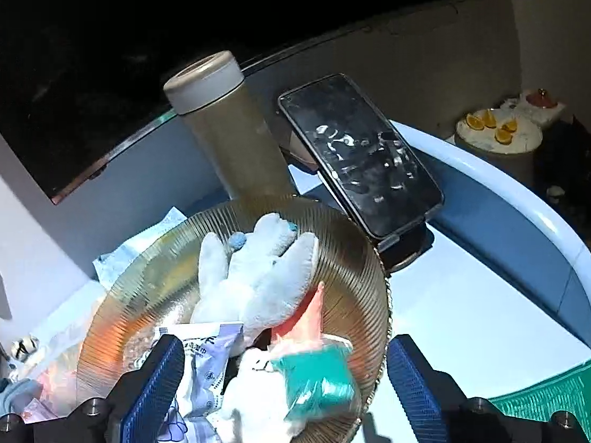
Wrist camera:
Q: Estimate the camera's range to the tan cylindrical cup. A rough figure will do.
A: About 10 in.
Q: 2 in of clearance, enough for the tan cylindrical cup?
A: No
